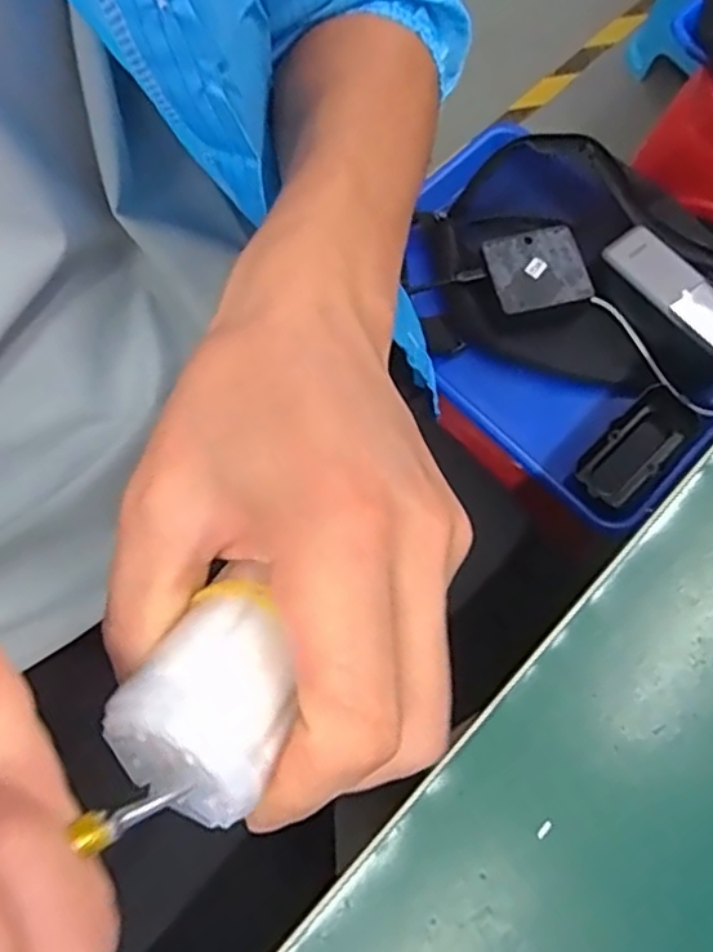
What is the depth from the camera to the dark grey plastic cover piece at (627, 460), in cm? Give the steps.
Edge pixels: (677, 406), (589, 499)
Physical span parallel to the image plane ~ 10.0 cm
Span in the image = sqrt((677 - 589)**2 + (499 - 406)**2) = 128 px
Focal length ~ 790 px
Depth = focal length * physical span / span in the image = 790 * 10.0 / 128 = 61.7 cm
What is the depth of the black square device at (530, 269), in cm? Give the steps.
Edge pixels: (491, 280), (583, 259)
Physical span parallel to the image plane ~ 7.8 cm
Span in the image = sqrt((583 - 491)**2 + (280 - 259)**2) = 94 px
Depth = focal length * physical span / span in the image = 790 * 7.8 / 94 = 65.6 cm
